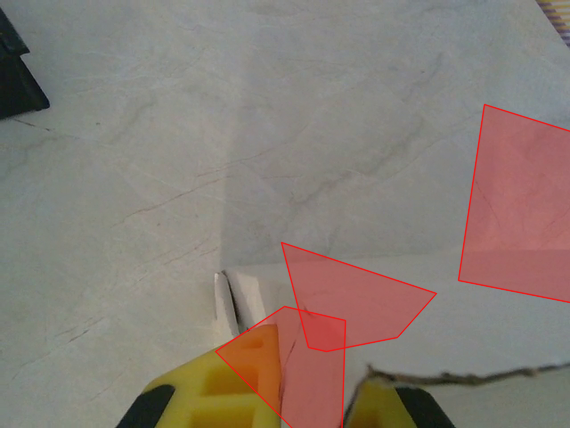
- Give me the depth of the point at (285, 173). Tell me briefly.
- The depth of the point at (285, 173) is 9.0 in.
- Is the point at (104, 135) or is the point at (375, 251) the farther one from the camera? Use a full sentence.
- Of the point at (104, 135) and the point at (375, 251), the camera is farther from the point at (375, 251).
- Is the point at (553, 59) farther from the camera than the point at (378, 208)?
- yes
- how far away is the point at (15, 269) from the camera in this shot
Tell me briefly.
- The point at (15, 269) is at a depth of 6.3 in.
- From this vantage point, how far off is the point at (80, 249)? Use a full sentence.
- The point at (80, 249) appears at a camera distance of 6.8 in.
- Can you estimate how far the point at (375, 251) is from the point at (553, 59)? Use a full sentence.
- The real-world distance between the point at (553, 59) and the point at (375, 251) is approximately 15.3 in.
